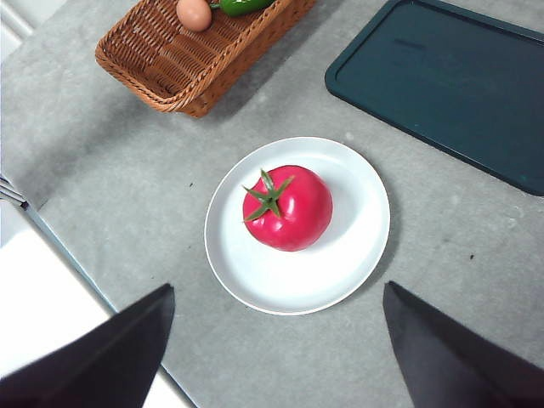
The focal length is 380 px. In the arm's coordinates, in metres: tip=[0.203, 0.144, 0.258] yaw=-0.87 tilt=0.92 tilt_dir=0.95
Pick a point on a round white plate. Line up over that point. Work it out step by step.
Round white plate: pixel (276, 282)
Where the gripper would land: (364, 369)
Offset right in the picture ≈ -0.074 m
Offset up in the picture ≈ 0.077 m
Picture right, in the arm's axes = (cos(yaw), sin(yaw)) = (cos(-0.87), sin(-0.87)) = (0.645, -0.764)
Picture up, in the arm's axes = (-sin(yaw), cos(yaw)) = (0.764, 0.645)
Move = offset right * picture right + offset up * picture up = -0.074 * (0.645, -0.764) + 0.077 * (0.764, 0.645) = (0.011, 0.106) m
Target = tip + move = (0.203, 0.144) + (0.011, 0.106) = (0.214, 0.250) m
Length of the move = sqrt(0.011^2 + 0.106^2) = 0.107 m
Already lined up (within 0.02 m)? 0.107 >= 0.02, so no
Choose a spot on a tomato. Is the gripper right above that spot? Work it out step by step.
Tomato: pixel (287, 207)
Where the gripper would land: (364, 369)
Offset right in the picture ≈ -0.045 m
Offset up in the picture ≈ 0.122 m
Picture right, in the arm's axes = (cos(yaw), sin(yaw)) = (cos(-0.87), sin(-0.87)) = (0.645, -0.764)
Picture up, in the arm's axes = (-sin(yaw), cos(yaw)) = (0.764, 0.645)
Move = offset right * picture right + offset up * picture up = -0.045 * (0.645, -0.764) + 0.122 * (0.764, 0.645) = (0.064, 0.113) m
Target = tip + move = (0.203, 0.144) + (0.064, 0.113) = (0.267, 0.257) m
Length of the move = sqrt(0.064^2 + 0.113^2) = 0.130 m
Lined up (within 0.02 m)? 0.130 >= 0.02, so no
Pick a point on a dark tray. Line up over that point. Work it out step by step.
Dark tray: pixel (450, 74)
Where the gripper would land: (364, 369)
Offset right in the picture ≈ 0.120 m
Offset up in the picture ≈ 0.282 m
Picture right, in the arm's axes = (cos(yaw), sin(yaw)) = (cos(-0.87), sin(-0.87)) = (0.645, -0.764)
Picture up, in the arm's axes = (-sin(yaw), cos(yaw)) = (0.764, 0.645)
Move = offset right * picture right + offset up * picture up = 0.120 * (0.645, -0.764) + 0.282 * (0.764, 0.645) = (0.293, 0.090) m
Target = tip + move = (0.203, 0.144) + (0.293, 0.090) = (0.496, 0.234) m
Length of the move = sqrt(0.293^2 + 0.090^2) = 0.307 m
Already lined up (within 0.02 m)? 0.307 >= 0.02, so no
